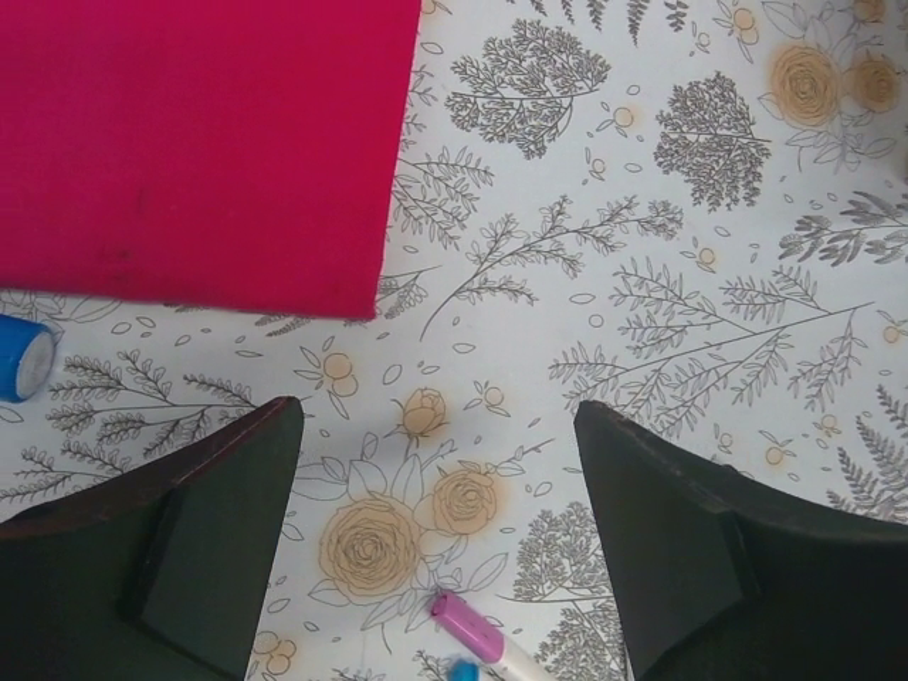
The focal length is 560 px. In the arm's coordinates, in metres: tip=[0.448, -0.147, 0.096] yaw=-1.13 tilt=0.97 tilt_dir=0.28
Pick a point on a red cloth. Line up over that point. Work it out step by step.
Red cloth: pixel (200, 148)
Spot straight below the gripper: (397, 404)
Offset right in the image ~ -0.073 m
Offset up in the image ~ 0.089 m
Image right, in the arm's axes = (cos(yaw), sin(yaw)) = (cos(-1.13), sin(-1.13)) = (0.427, -0.904)
Image up, in the arm's axes = (-sin(yaw), cos(yaw)) = (0.904, 0.427)
Move = offset right * image right + offset up * image up = -0.073 * (0.427, -0.904) + 0.089 * (0.904, 0.427) = (0.049, 0.104) m
Target = tip + move = (0.448, -0.147) + (0.049, 0.104) = (0.497, -0.043) m
Distance to move = sqrt(0.049**2 + 0.104**2) = 0.115 m
Lined up before moving (within 0.02 m)? 0.115 >= 0.02, so no
